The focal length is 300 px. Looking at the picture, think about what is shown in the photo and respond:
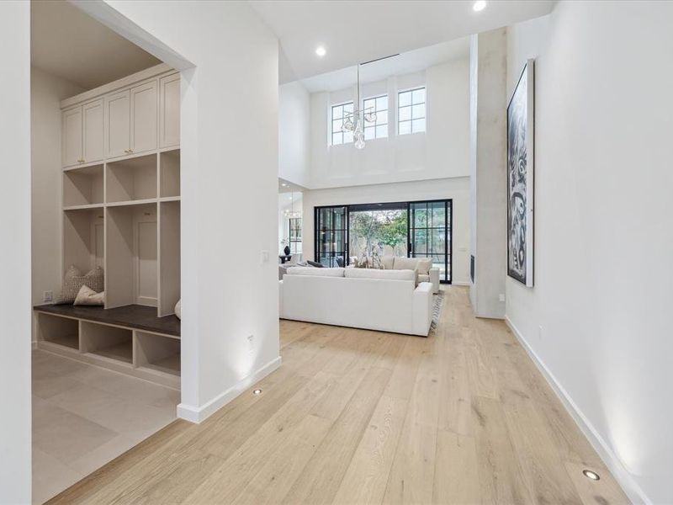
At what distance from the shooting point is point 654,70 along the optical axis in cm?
134

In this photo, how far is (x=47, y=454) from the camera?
1.59 m

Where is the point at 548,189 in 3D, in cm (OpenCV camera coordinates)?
(174, -52, 264)

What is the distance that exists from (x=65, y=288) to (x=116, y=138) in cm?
174

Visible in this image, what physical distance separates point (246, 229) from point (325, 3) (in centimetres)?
183

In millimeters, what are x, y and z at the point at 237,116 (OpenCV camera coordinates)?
(-751, -1023, 2249)

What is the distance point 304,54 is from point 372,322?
10.3 feet

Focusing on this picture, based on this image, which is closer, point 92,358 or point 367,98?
point 92,358

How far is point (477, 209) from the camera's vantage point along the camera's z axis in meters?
4.73

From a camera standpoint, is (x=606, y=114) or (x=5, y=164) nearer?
(x=5, y=164)

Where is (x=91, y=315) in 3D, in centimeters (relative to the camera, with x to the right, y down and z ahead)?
(-223, 57, 263)

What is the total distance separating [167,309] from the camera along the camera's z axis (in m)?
2.66

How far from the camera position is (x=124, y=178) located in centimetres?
304

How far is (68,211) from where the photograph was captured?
129 inches

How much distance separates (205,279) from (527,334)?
10.7 feet

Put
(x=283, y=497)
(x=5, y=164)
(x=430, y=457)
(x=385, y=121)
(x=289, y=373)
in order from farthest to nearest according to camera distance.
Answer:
(x=385, y=121) → (x=289, y=373) → (x=430, y=457) → (x=283, y=497) → (x=5, y=164)

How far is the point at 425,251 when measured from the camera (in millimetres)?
9301

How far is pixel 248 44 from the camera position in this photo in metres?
2.36

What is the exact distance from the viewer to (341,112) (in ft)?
32.9

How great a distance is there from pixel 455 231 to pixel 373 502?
327 inches

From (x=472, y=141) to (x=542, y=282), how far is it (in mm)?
3475

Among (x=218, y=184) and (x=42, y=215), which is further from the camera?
(x=42, y=215)

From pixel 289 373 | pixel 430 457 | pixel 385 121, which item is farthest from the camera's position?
pixel 385 121
